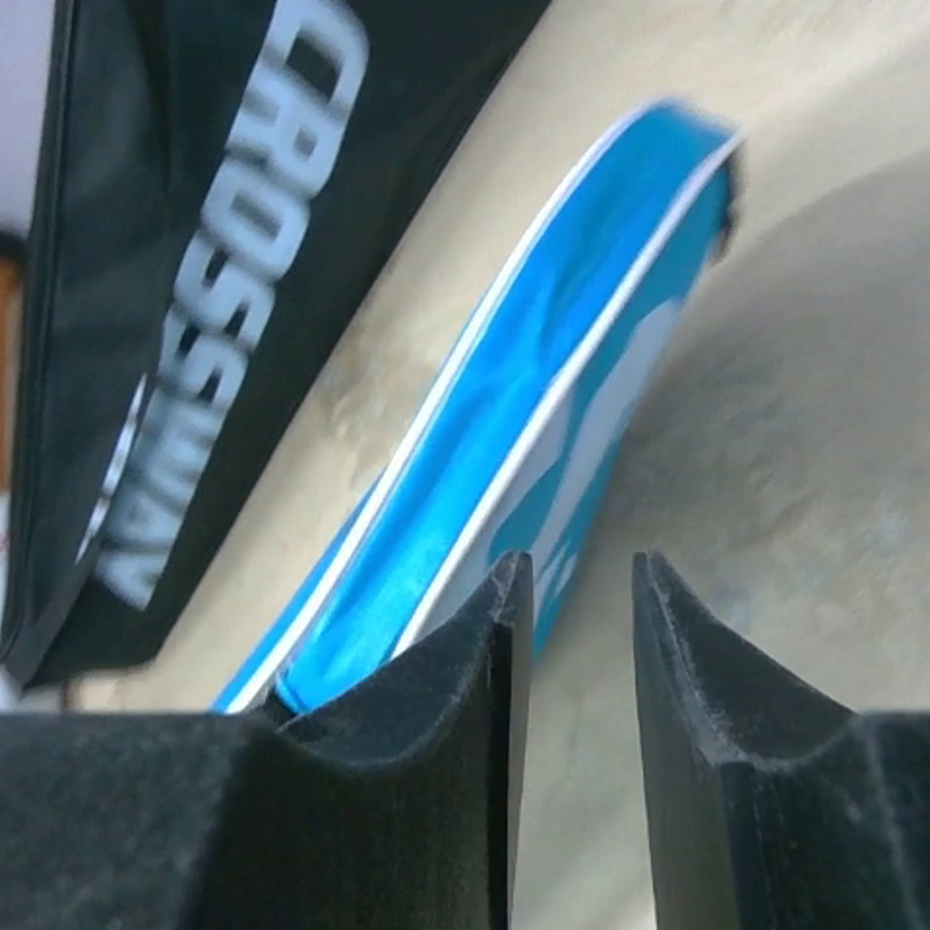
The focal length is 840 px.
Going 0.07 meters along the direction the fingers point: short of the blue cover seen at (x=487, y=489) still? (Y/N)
N
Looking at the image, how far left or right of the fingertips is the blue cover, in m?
left by 0.021
